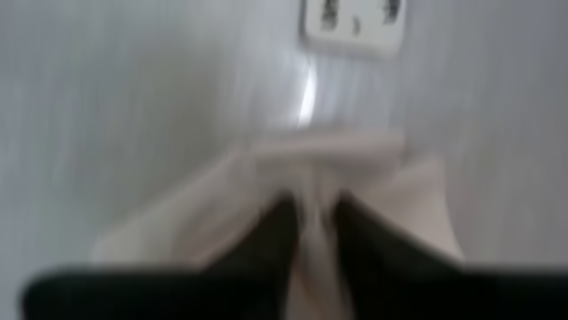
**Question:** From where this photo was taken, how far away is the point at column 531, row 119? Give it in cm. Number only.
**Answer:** 12.0

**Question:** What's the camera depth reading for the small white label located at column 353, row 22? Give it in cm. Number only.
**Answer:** 10.0

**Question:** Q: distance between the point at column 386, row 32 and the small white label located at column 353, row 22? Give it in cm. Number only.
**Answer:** 1.3

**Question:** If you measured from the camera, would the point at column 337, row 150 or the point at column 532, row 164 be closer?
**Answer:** point at column 337, row 150

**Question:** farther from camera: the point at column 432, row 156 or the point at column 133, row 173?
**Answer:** point at column 432, row 156

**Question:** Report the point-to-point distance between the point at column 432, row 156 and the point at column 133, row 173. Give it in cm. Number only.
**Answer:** 11.3

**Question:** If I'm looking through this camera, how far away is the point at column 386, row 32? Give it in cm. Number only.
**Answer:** 10.3

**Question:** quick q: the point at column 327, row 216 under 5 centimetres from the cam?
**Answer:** no

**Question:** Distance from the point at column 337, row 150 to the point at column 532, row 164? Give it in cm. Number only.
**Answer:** 9.4

